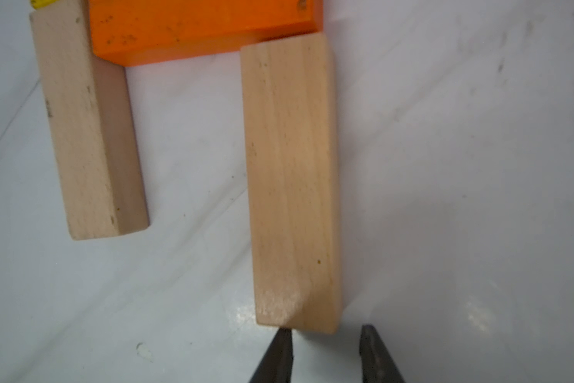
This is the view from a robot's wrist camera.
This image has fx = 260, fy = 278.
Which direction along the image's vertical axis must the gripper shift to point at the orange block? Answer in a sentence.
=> Per the wrist feed, pointing the jaws at the orange block needs a move up.
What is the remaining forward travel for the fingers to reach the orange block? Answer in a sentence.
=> Looking down the gripper's axis, the fingertips are behind the orange block by 0.045 metres.
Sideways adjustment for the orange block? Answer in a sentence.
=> To line the gripper up with the orange block, it needs to move 0.060 metres left.
